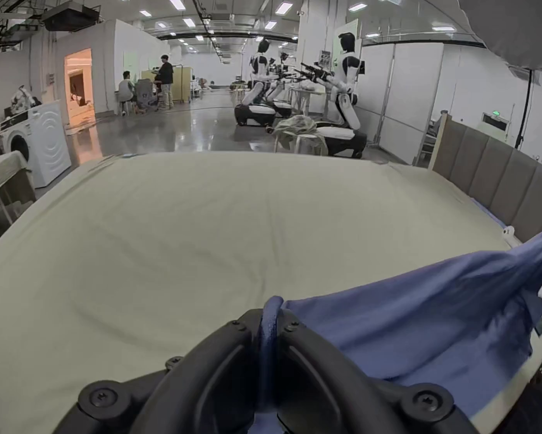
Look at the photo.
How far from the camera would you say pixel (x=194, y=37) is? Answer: 5.604 m
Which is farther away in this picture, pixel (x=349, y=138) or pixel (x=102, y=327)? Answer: pixel (x=349, y=138)
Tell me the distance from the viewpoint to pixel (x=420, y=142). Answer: 2.344 m
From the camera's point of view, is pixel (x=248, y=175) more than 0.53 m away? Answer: yep
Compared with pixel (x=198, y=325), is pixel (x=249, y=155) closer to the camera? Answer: nope
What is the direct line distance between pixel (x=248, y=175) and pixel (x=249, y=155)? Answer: 0.232 m
